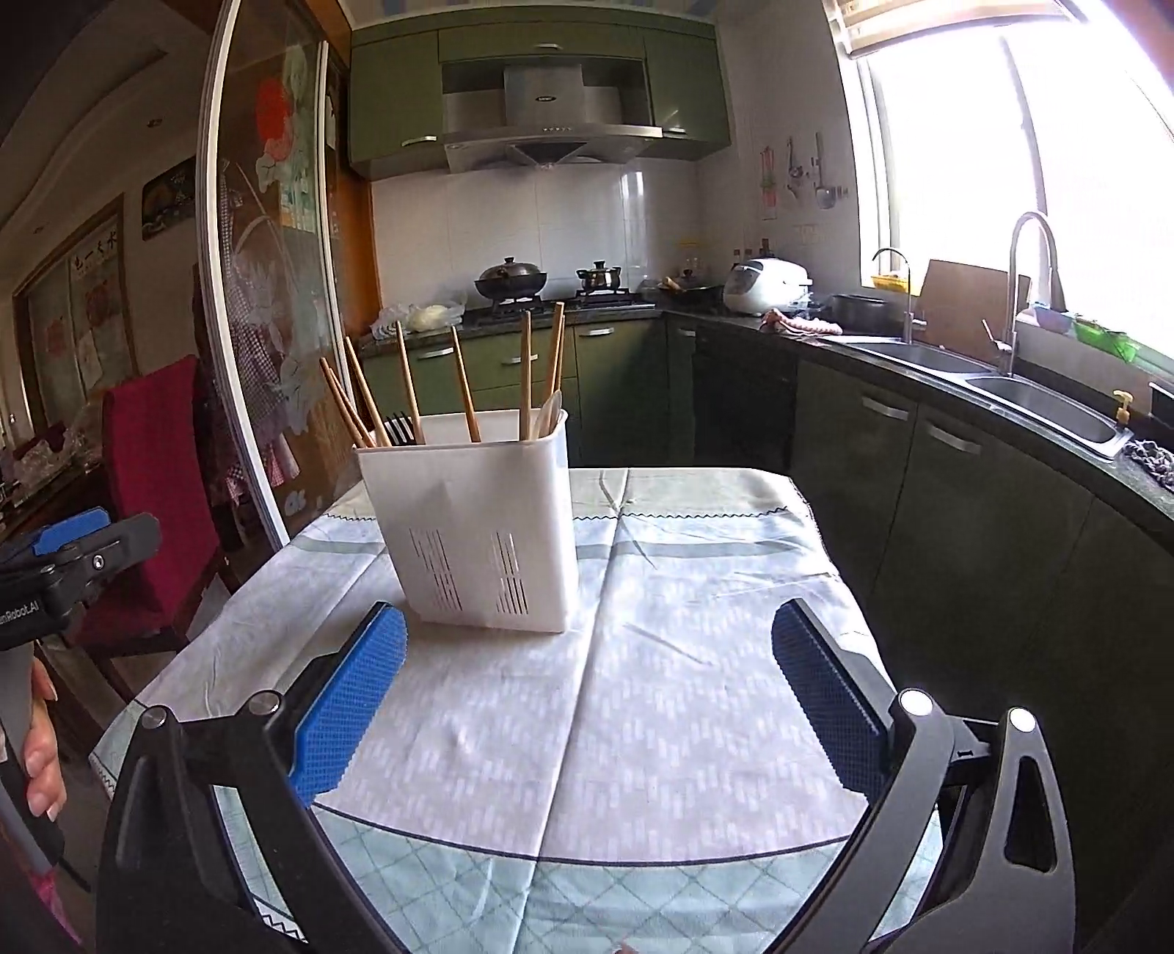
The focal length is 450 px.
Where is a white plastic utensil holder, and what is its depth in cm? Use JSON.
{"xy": [481, 522], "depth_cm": 29.5}
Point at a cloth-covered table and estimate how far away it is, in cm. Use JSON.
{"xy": [661, 698], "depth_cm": 26.7}
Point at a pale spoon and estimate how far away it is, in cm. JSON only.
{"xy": [547, 415], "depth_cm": 26.9}
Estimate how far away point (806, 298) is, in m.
1.424
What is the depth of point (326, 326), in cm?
131.1
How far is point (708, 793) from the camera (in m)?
0.200
